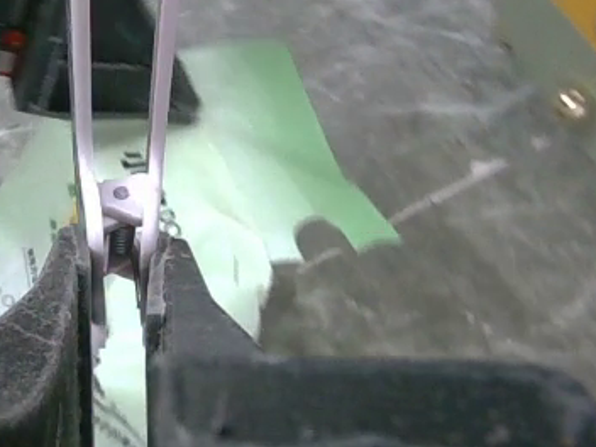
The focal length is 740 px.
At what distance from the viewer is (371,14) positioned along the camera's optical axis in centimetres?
50.8

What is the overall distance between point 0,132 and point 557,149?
1.190 feet

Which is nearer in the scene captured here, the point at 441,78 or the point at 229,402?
the point at 229,402

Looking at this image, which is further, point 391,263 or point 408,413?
point 391,263

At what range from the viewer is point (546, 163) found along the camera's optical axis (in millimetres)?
471

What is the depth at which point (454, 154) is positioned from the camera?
47.4cm

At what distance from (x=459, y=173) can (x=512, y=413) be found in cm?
44.4

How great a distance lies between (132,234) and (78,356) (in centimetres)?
5.0

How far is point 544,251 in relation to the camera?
454 millimetres

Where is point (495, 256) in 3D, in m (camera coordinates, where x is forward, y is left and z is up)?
(0.454, -0.111, -0.018)

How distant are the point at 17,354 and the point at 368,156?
0.402m

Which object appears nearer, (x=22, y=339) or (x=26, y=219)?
(x=22, y=339)

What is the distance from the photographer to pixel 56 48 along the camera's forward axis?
260 millimetres

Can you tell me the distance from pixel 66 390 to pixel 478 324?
0.390m

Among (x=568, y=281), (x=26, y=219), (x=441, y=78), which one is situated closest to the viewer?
(x=26, y=219)

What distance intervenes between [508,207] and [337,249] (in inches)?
4.06

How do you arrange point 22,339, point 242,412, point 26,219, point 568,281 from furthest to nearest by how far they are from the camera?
point 568,281
point 26,219
point 22,339
point 242,412

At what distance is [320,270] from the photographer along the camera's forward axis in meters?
0.453

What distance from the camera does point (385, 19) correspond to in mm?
506

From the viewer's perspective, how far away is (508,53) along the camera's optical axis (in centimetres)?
49.5

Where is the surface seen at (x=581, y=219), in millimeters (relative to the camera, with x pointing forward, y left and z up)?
(460, -161, 4)

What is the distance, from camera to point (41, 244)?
13.16 inches

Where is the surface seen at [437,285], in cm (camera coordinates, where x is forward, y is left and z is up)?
(44.9, -7.8, -3.5)
